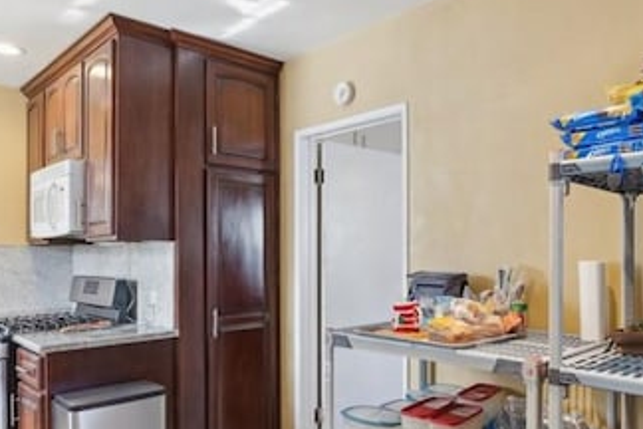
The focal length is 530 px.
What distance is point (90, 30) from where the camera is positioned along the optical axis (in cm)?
303

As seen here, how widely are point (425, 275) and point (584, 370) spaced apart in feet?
3.28

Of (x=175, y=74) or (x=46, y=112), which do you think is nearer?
(x=175, y=74)

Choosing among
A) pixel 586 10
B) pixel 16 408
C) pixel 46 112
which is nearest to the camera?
pixel 586 10

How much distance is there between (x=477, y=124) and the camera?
7.50 ft

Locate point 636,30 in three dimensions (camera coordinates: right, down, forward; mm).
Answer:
(1089, -625, 1808)

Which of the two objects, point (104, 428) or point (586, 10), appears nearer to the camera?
point (586, 10)

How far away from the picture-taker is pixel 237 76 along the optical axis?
326 cm

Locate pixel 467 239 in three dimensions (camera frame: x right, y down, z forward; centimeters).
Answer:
(65, 12, 229)

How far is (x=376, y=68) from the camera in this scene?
278 cm

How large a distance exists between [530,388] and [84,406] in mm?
1919

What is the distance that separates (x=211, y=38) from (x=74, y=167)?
104 centimetres

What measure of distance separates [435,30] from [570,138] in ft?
4.04

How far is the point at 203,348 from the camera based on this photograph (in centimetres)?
298

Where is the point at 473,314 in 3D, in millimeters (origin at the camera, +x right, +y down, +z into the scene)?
(544, 360, 1821)

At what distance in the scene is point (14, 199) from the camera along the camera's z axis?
13.1 ft

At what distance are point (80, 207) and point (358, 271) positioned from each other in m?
1.63

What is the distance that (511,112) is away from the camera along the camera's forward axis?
2.16 m

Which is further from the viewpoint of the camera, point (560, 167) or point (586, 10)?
point (586, 10)

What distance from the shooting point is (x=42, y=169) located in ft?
12.1

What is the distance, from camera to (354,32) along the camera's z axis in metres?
2.91

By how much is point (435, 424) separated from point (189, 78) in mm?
2260

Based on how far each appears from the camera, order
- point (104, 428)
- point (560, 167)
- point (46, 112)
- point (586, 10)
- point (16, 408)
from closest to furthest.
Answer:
point (560, 167)
point (586, 10)
point (104, 428)
point (16, 408)
point (46, 112)
